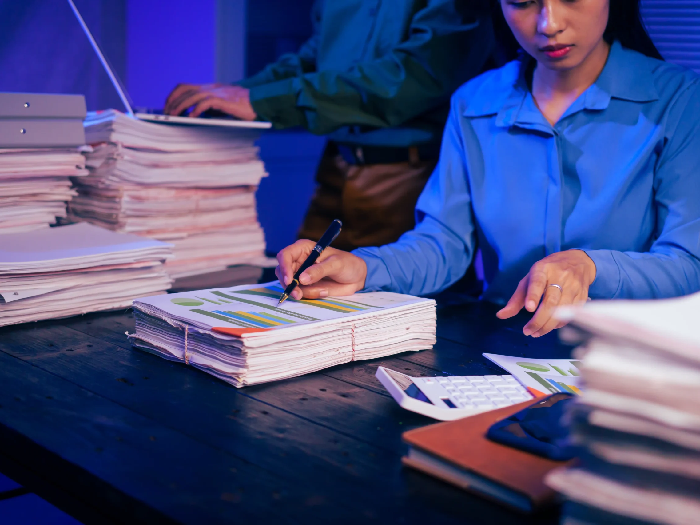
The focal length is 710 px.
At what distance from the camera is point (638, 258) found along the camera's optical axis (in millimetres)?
1232

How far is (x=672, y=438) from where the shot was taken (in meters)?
0.42

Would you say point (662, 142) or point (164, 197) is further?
point (164, 197)

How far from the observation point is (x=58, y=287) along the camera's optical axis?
3.92 ft

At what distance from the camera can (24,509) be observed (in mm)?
1706

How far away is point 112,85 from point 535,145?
117cm

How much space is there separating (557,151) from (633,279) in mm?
346

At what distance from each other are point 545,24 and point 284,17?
95.8 inches

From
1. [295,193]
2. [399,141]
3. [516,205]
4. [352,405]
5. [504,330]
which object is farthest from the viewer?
[295,193]

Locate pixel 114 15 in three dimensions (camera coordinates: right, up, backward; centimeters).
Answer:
(-90, 94, -269)

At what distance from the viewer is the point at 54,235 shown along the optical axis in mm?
1408

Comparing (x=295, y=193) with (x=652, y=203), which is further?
(x=295, y=193)

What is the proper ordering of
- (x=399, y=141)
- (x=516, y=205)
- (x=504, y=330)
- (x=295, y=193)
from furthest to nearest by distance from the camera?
(x=295, y=193) → (x=399, y=141) → (x=516, y=205) → (x=504, y=330)

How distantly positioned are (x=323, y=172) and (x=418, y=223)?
0.67 metres

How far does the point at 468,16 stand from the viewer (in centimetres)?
189

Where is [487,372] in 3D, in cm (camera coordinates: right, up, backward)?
(19, -15, -97)

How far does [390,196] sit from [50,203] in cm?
94

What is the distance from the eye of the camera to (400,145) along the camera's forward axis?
2016mm

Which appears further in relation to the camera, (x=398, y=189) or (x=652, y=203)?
(x=398, y=189)

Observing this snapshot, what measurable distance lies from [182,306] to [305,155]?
8.07 feet

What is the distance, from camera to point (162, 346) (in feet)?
3.30

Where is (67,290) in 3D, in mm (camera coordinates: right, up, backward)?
(-489, -49, -1219)

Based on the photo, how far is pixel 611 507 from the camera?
1.45 ft
